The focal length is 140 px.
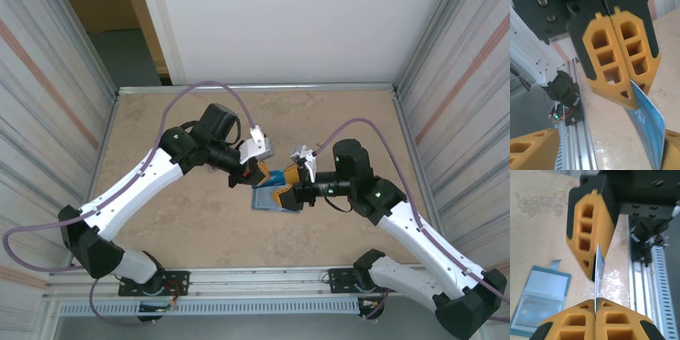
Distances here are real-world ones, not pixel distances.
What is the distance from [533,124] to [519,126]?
0.081 metres

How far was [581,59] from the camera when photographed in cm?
8.5

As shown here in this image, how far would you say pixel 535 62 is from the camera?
15.54 inches

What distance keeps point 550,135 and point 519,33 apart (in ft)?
1.181

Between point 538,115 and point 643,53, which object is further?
point 538,115

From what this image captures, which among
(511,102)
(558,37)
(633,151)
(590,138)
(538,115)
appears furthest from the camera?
(511,102)

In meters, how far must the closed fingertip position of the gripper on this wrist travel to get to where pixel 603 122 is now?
0.348

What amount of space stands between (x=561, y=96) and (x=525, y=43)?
18.9cm

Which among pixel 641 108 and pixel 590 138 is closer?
pixel 641 108

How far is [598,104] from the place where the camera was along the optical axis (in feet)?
1.606

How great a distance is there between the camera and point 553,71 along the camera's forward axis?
1.425 feet

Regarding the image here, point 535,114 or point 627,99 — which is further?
point 535,114

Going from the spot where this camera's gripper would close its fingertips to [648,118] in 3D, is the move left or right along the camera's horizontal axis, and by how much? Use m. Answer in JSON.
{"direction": "right", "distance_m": 0.024}

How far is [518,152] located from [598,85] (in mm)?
57

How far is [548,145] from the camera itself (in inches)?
3.21

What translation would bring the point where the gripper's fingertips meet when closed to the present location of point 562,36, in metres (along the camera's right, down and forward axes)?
(-0.036, -0.076, 0.032)

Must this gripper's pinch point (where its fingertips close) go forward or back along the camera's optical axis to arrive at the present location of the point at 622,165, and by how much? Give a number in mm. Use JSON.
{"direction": "forward", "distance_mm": 235}

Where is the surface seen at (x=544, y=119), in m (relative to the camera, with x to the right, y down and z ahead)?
(-0.201, 0.138, 0.568)

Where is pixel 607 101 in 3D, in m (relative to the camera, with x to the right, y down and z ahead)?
(0.044, 0.055, 0.477)

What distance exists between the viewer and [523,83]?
2.554 ft

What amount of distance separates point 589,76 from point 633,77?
0.095 ft

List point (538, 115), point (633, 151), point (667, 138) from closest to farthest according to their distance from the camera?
point (667, 138) < point (633, 151) < point (538, 115)

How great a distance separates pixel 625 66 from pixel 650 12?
2.499 ft

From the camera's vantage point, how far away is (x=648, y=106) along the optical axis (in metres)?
0.077

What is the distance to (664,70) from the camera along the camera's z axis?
0.446m

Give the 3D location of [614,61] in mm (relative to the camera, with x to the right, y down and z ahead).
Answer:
(13, -16, 92)

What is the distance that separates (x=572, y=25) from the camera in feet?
0.269
